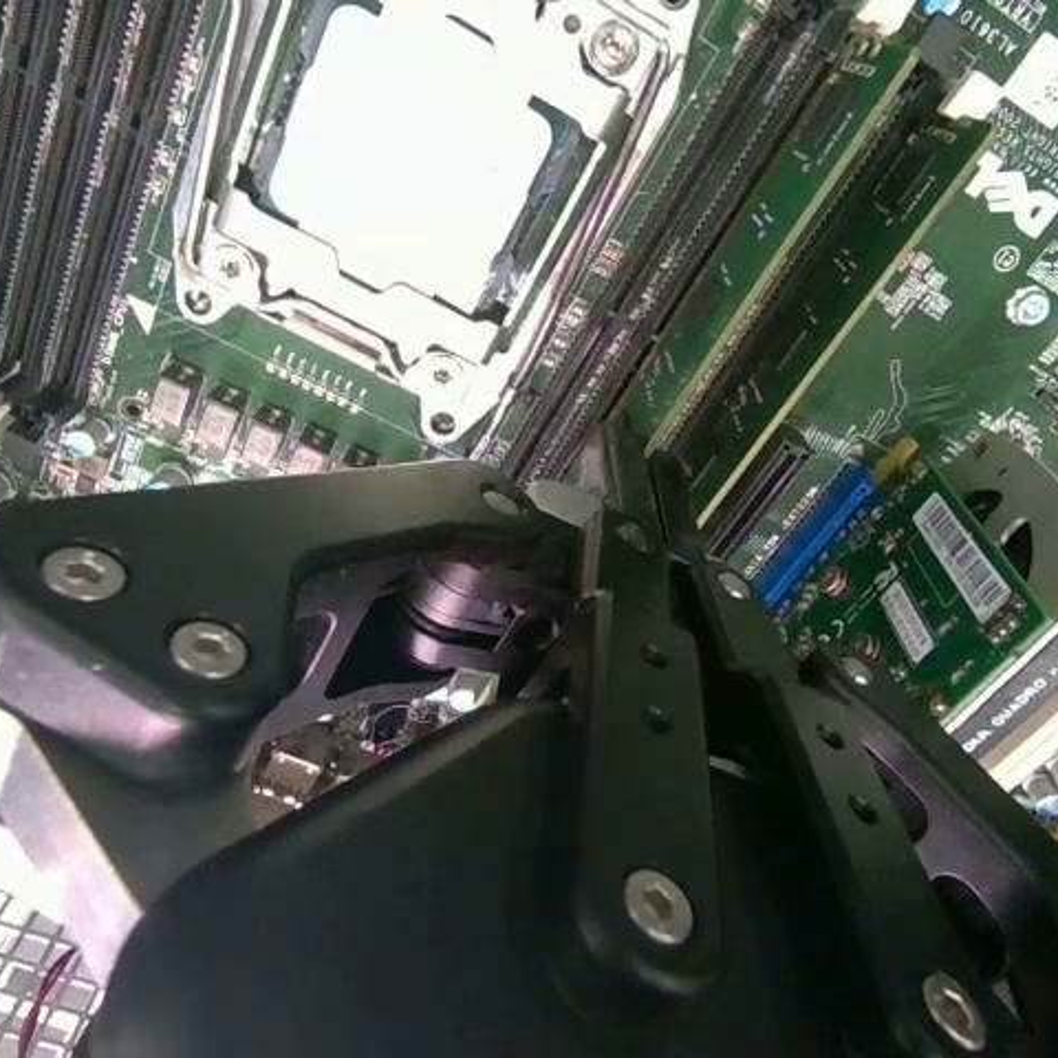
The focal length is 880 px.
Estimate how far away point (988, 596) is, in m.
0.143
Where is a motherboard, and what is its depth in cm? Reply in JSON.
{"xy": [849, 247], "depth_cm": 15.8}
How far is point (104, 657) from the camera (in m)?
0.067
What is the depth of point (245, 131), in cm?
15.9
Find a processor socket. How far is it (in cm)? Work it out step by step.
Position in the image: (433, 155)
Endpoints: (252, 63), (593, 235)
Span in pixels = √((593 − 252)² + (235 − 63)²) = 382 px
True span ≈ 6.8 cm
Distance from the camera = focal length × true span / span in pixels = 880 × 6.8 / 382 = 15.7 cm
